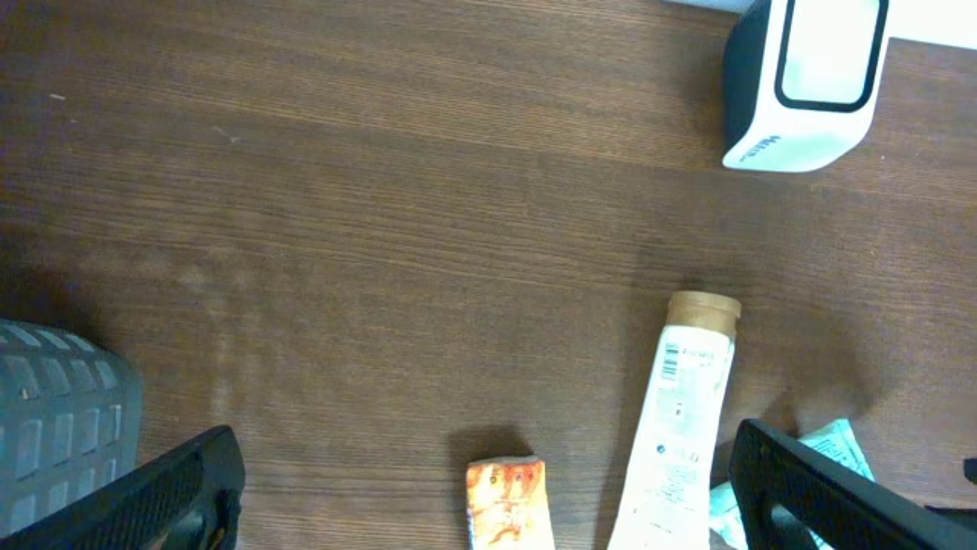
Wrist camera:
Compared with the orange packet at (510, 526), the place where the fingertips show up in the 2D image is higher.
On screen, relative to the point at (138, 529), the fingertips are higher.
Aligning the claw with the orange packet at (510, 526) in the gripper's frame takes 1.4 cm right and 22.0 cm down.
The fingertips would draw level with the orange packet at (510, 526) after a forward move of 15.0 cm.
